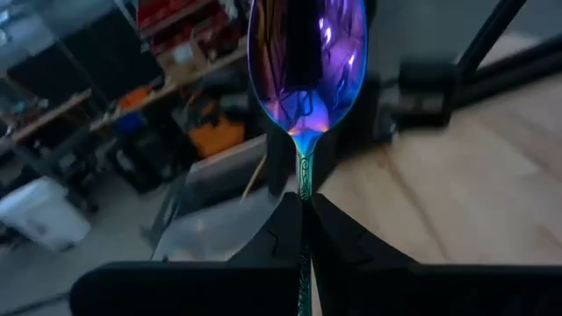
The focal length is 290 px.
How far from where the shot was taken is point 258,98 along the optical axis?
10.2cm

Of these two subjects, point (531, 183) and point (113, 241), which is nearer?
point (531, 183)

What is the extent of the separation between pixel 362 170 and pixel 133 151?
261.3 cm

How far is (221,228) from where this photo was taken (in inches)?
15.13

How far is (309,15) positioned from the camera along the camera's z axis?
0.096 meters

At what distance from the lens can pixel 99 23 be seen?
3.681 metres

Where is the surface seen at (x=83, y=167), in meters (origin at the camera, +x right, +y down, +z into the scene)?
(-2.327, 0.078, 3.294)

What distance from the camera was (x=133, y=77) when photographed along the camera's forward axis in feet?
12.925

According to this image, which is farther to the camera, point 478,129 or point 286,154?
point 478,129

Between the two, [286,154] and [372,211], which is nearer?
[286,154]

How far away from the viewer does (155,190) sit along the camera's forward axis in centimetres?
271.7

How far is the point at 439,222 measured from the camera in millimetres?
315

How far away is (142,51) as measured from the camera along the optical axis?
12.565ft

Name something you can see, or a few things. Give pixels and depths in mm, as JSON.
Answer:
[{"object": "iridescent purple-blue spoon", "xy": [306, 61], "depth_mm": 99}]

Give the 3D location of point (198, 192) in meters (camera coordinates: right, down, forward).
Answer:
(-0.169, 0.065, 0.571)

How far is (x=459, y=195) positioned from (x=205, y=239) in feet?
1.078

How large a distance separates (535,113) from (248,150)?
18.16 inches

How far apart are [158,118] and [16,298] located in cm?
183.1
